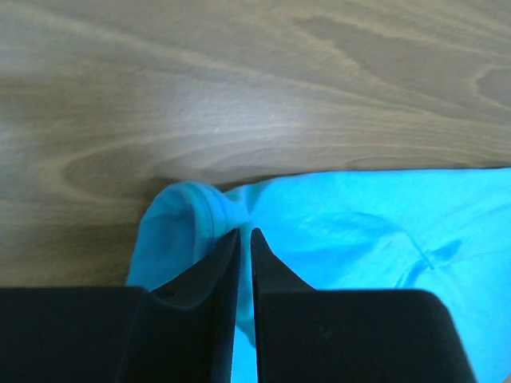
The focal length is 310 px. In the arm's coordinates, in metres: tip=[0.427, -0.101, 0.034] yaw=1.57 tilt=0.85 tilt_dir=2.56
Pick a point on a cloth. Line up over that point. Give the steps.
Cloth: at (429, 230)
Going straight down, the gripper lands at: (241, 233)
Error right in the picture ≈ 0.178 m
Error up in the picture ≈ -0.032 m
Picture right, in the arm's axes = (cos(yaw), sin(yaw)) = (cos(1.57), sin(1.57)) = (0.001, 1.000)
Picture up, in the arm's axes = (-sin(yaw), cos(yaw)) = (-1.000, 0.001)
Move = error right * picture right + error up * picture up = 0.178 * (0.001, 1.000) + (-0.032) * (-1.000, 0.001) = (0.032, 0.178) m
Target = tip + move = (0.427, -0.101) + (0.032, 0.178) = (0.459, 0.077) m
Length of the move = sqrt(0.032^2 + 0.178^2) = 0.181 m
Already lined up (within 0.02 m)? 0.181 >= 0.02, so no
